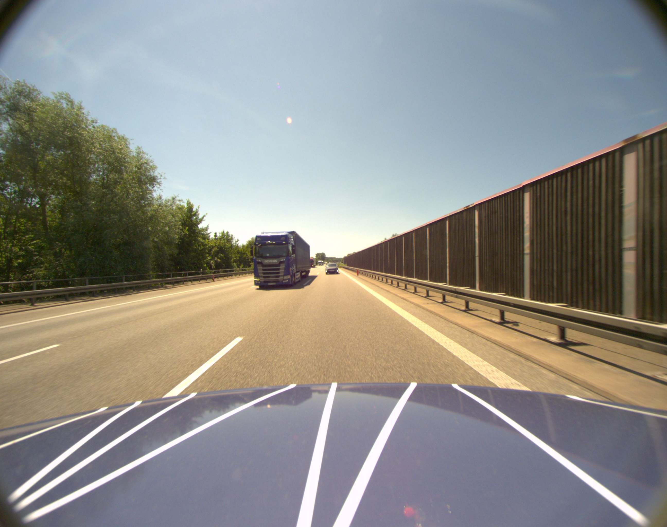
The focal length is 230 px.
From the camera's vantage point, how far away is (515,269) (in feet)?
20.5

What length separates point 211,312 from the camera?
8.58m

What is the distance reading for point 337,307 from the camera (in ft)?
28.3

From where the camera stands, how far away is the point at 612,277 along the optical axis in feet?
13.3

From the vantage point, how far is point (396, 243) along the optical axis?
1737 centimetres

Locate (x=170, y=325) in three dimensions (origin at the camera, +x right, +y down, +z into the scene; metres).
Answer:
(-4.78, 1.72, 6.83)

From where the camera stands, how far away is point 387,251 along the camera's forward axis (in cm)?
2016

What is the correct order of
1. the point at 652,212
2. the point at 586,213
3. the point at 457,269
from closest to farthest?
1. the point at 652,212
2. the point at 586,213
3. the point at 457,269

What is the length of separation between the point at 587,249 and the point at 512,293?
2117 mm

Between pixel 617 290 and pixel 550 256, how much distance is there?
143cm

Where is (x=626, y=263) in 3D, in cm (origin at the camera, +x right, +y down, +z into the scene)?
(485, -4, 389)

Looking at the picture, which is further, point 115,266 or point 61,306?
point 115,266

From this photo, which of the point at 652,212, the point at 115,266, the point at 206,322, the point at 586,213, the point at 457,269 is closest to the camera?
the point at 652,212

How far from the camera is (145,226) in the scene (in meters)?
20.0

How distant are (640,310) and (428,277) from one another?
25.9 ft

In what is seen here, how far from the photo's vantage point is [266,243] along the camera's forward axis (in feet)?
50.1

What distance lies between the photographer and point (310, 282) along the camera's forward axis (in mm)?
20183

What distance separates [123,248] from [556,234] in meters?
24.9

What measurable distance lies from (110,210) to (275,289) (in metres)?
13.0

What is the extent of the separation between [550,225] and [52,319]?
50.9ft

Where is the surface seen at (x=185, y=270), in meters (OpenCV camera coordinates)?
(-16.54, 0.42, 25.88)

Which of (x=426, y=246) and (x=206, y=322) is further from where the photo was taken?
(x=426, y=246)

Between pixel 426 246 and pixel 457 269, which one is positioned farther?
pixel 426 246
